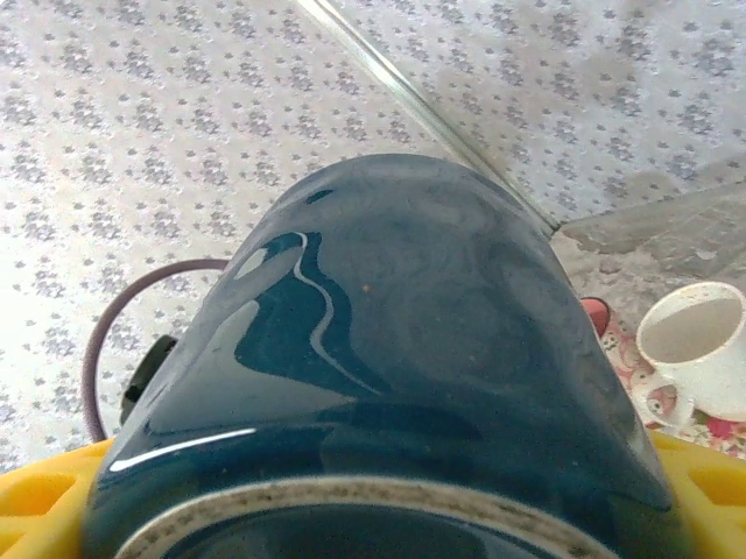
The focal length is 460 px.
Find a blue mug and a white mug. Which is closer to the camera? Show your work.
Blue mug: pixel (389, 384), depth ≈ 5.6 cm
White mug: pixel (692, 332), depth ≈ 41.5 cm
Depths: 5.6 < 41.5
Closer to the camera: blue mug
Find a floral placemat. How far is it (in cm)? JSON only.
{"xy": [720, 436], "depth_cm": 39.2}
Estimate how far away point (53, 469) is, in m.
0.067
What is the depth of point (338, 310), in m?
0.066
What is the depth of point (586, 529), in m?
0.055
